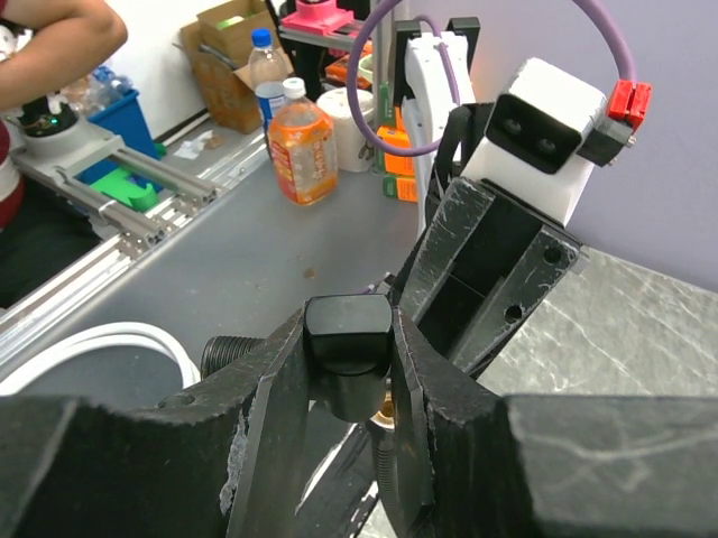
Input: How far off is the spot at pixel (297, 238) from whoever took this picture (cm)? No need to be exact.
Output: 72
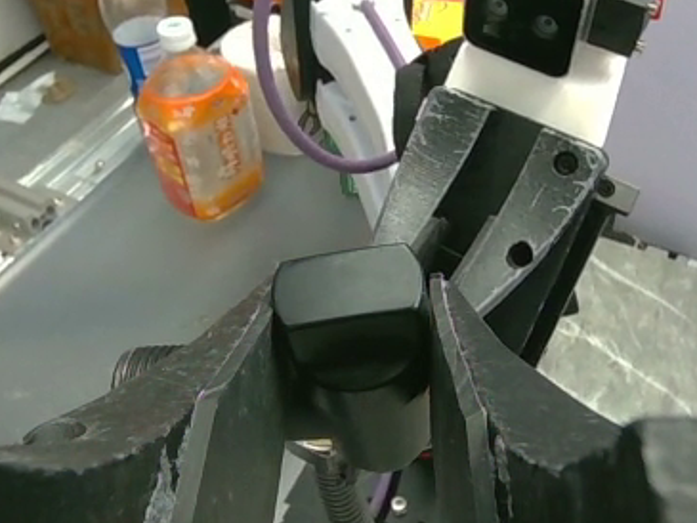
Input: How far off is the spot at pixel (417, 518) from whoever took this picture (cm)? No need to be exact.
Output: 55
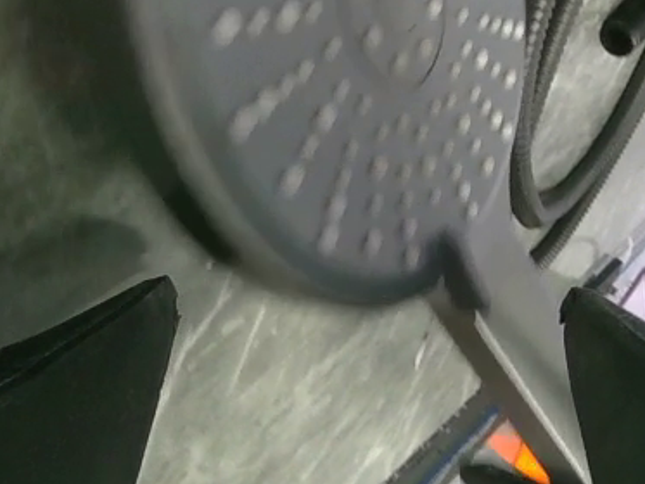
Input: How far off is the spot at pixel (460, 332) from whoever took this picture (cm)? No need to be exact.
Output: 16
